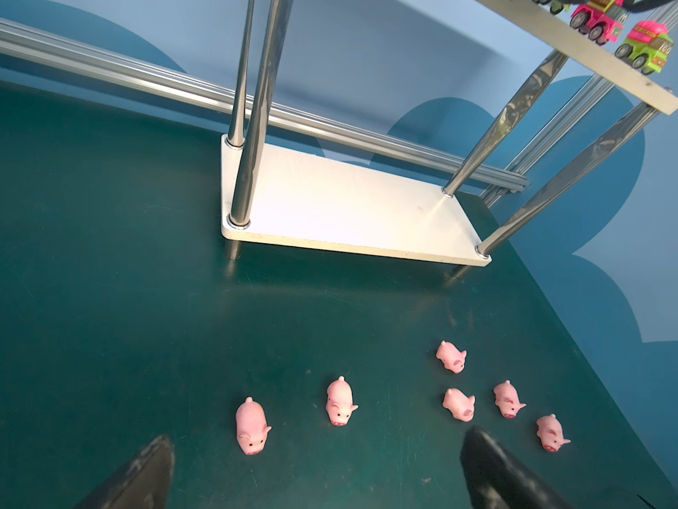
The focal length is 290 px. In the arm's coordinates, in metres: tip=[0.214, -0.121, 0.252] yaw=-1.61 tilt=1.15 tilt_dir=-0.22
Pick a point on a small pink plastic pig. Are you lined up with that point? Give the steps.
Small pink plastic pig: pixel (251, 424)
Where the gripper would land if it went straight down: (219, 490)
Gap right in the image ≈ 0.019 m
Gap up in the image ≈ 0.051 m
Image right, in the arm's axes = (cos(yaw), sin(yaw)) = (cos(-1.61), sin(-1.61)) = (-0.039, -0.999)
Image up, in the arm's axes = (-sin(yaw), cos(yaw)) = (0.999, -0.039)
Move = gap right × image right + gap up × image up = 0.019 × (-0.039, -0.999) + 0.051 × (0.999, -0.039) = (0.050, -0.021) m
New position = tip + move = (0.214, -0.121) + (0.050, -0.021) = (0.264, -0.142) m
Distance to move = √(0.050² + (-0.021)²) = 0.054 m
Lined up (within 0.02 m)? 0.054 ≥ 0.02, so no
